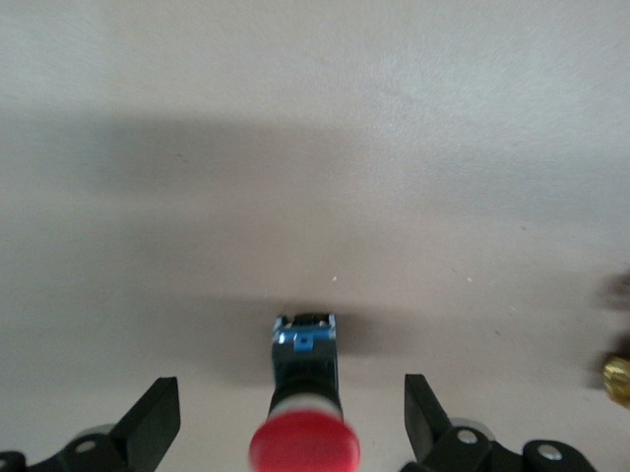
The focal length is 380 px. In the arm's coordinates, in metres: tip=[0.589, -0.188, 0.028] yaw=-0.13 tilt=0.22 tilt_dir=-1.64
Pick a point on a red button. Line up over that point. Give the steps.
Red button: pixel (302, 448)
Going straight down, the gripper lands at: (294, 384)
Offset right in the picture: about 0.005 m
Offset up in the picture: about 0.004 m
Picture right, in the arm's axes = (cos(yaw), sin(yaw)) = (cos(-0.13), sin(-0.13)) = (0.992, -0.130)
Picture up, in the arm's axes = (-sin(yaw), cos(yaw)) = (0.130, 0.992)
Move = offset right * picture right + offset up * picture up = 0.005 * (0.992, -0.130) + 0.004 * (0.130, 0.992) = (0.005, 0.003) m
Goal = tip + move = (0.589, -0.188) + (0.005, 0.003) = (0.594, -0.185) m
Distance to move = sqrt(0.005^2 + 0.003^2) = 0.006 m
Lined up before the move (within 0.02 m)? 0.006 < 0.02, so yes
